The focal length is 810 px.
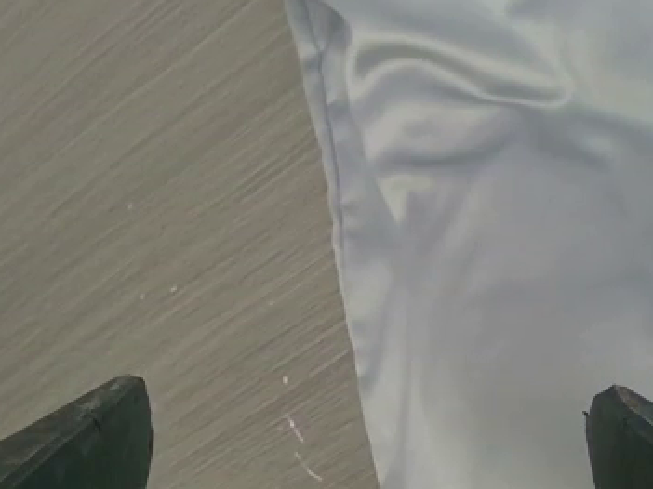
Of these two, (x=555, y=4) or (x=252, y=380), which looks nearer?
(x=555, y=4)

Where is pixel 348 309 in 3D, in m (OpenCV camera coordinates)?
(0.012, 0.032, 0.397)

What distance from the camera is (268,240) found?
0.431 m

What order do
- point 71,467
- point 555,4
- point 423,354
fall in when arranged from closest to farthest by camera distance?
point 71,467 → point 555,4 → point 423,354

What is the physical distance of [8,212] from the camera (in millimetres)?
527

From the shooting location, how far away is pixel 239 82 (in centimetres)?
46.7

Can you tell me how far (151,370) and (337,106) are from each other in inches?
6.89

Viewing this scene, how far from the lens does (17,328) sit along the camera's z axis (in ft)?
1.638

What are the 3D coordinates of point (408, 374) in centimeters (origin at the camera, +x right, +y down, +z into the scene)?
(3.9, 6.1, 37.5)

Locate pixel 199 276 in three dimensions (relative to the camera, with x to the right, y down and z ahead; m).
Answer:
(-0.068, 0.018, 0.446)

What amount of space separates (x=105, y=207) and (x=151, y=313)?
0.077m

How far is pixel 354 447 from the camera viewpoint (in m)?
0.380

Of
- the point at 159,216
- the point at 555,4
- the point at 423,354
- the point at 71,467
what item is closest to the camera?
the point at 71,467

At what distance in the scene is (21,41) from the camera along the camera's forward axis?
22.11 inches

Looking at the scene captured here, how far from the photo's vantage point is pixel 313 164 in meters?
0.432

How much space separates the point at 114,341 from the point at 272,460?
0.408 ft

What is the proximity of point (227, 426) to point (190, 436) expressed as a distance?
23mm

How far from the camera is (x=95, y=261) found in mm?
483

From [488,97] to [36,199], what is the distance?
315mm

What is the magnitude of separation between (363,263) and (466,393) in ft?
0.280

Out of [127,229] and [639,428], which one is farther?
[127,229]

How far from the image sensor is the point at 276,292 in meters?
0.421

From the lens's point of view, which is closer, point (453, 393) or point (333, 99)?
point (453, 393)
